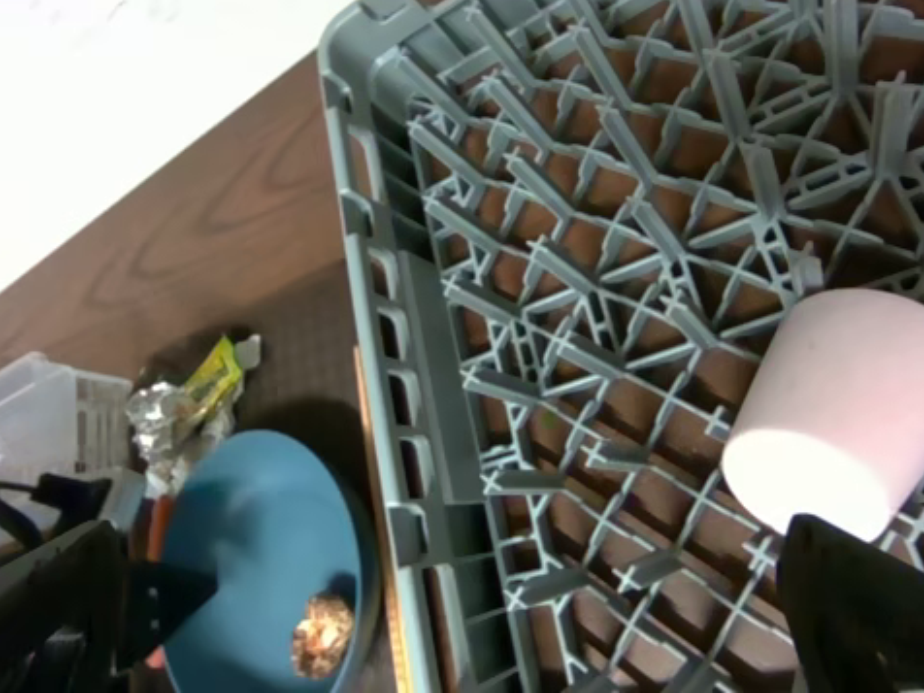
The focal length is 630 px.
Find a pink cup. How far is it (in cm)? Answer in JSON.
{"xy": [866, 381], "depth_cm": 22.5}
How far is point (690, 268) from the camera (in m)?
0.353
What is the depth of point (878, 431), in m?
0.216
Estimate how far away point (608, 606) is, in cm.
33.4
